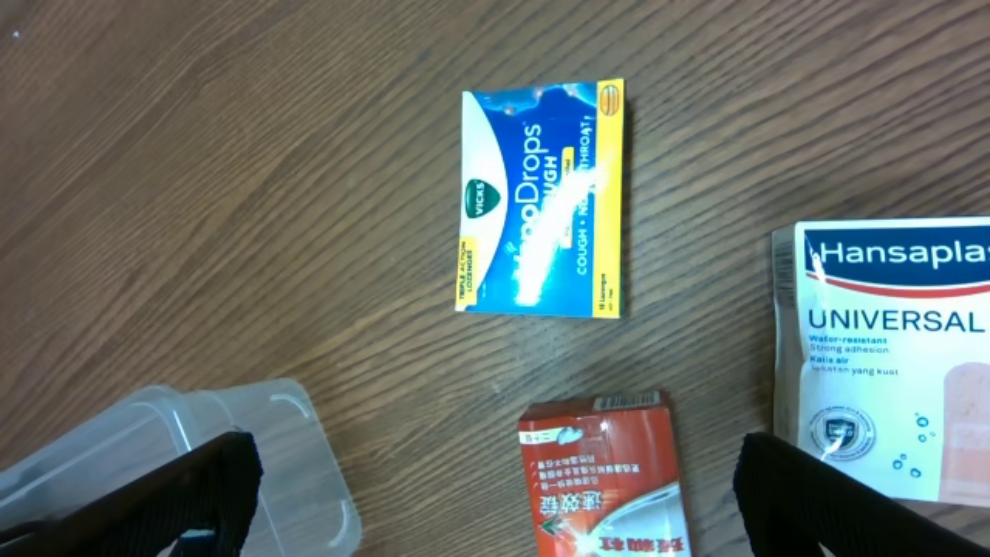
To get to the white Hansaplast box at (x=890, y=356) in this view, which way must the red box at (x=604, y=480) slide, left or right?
Right
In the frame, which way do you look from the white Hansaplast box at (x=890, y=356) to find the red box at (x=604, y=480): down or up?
Down
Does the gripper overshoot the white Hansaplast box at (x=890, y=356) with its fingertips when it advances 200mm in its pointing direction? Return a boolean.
True
